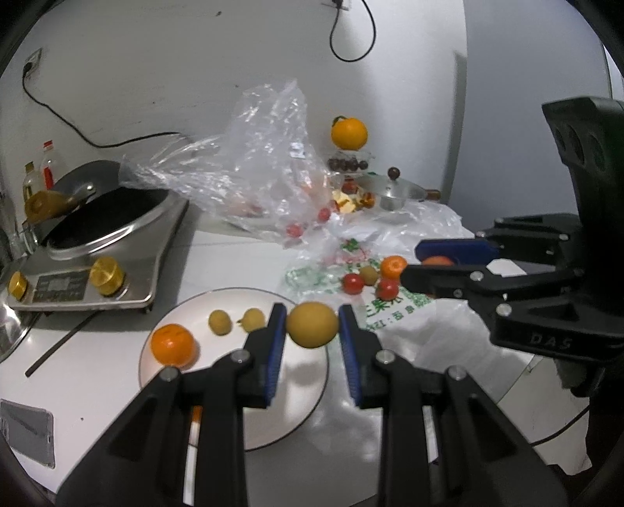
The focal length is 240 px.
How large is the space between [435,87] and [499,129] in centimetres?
36.9

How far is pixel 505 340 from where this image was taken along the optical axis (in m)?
0.066

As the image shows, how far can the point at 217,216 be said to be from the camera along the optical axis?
397 millimetres

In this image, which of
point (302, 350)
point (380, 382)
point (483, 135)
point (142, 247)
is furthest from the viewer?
point (483, 135)

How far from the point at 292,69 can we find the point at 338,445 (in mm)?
756

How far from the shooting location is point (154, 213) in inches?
11.72

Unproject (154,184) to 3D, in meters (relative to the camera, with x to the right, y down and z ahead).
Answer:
(-0.274, -0.119, 0.342)

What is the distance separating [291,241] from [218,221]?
181mm

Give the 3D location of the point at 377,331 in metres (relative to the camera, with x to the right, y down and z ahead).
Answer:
(0.076, 0.091, 0.254)

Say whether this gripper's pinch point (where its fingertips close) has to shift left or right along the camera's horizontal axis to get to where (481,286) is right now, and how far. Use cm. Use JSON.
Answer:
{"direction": "right", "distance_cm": 8.0}

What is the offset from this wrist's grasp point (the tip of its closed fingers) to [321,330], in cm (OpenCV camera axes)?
(0.6, 0.2, -2.3)

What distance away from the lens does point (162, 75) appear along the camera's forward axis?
397 millimetres

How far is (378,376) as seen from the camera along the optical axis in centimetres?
7.1

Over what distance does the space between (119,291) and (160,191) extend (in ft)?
0.741

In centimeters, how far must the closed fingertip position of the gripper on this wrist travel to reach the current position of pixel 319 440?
11.9

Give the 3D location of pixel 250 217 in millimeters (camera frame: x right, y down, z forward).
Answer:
(-104, -59, 403)

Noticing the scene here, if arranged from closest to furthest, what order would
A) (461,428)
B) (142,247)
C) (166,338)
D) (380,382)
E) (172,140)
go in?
(461,428) → (380,382) → (166,338) → (142,247) → (172,140)

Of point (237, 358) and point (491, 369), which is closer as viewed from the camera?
point (237, 358)

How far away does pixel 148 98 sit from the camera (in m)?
0.416

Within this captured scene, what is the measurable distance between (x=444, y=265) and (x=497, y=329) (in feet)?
0.171

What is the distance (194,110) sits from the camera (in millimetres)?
490

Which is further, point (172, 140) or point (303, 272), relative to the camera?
point (172, 140)

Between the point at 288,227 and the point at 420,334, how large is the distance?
0.264 meters

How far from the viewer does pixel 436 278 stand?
11.8cm

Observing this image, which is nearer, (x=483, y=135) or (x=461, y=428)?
(x=461, y=428)

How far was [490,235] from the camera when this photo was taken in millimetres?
125

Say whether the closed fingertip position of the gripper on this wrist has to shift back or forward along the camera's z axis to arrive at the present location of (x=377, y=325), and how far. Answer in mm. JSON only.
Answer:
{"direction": "forward", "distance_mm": 130}
